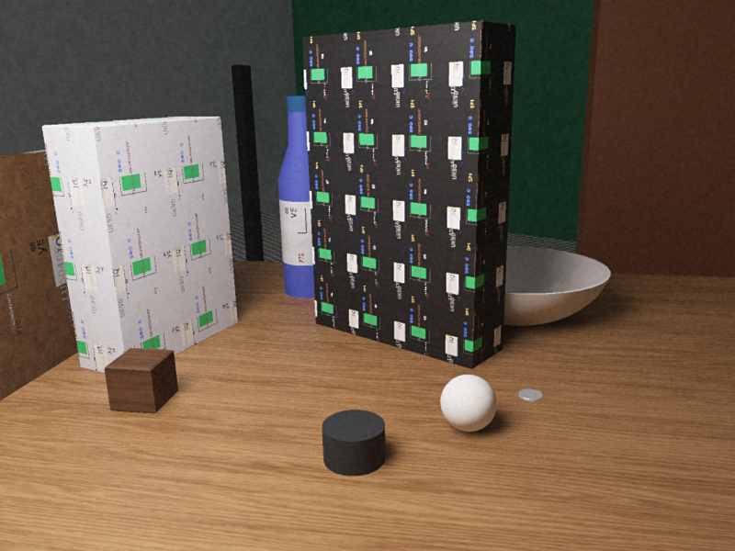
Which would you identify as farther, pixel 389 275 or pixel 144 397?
pixel 389 275

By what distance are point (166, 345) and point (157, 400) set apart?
106 millimetres

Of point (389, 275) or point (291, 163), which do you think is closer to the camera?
point (389, 275)

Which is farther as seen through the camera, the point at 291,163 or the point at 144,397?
the point at 291,163

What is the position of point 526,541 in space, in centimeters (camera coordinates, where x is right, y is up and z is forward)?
(8.6, -14.4, 34.7)

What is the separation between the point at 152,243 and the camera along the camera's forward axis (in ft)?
1.845

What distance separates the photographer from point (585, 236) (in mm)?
1838

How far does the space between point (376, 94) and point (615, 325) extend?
0.336 metres

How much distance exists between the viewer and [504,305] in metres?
0.607

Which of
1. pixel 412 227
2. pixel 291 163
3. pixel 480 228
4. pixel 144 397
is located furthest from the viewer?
pixel 291 163

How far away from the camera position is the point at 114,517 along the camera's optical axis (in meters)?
0.374

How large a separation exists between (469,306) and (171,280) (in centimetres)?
27.1

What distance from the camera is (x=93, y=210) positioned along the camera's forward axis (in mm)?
519

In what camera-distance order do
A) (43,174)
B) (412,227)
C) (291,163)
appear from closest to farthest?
1. (412,227)
2. (291,163)
3. (43,174)

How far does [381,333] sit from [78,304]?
0.899 ft

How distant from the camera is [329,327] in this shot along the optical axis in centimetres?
66.4

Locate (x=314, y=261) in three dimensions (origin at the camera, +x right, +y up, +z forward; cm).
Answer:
(-5.4, 1.5, 65.5)

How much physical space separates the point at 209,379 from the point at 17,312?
45.8 cm

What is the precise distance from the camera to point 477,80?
49.1 cm

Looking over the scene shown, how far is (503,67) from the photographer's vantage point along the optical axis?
513 mm

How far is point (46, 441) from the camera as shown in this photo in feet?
1.503

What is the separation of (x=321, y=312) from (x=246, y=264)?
0.280 meters

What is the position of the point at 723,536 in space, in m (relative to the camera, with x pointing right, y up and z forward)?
(0.193, -0.142, 0.347)
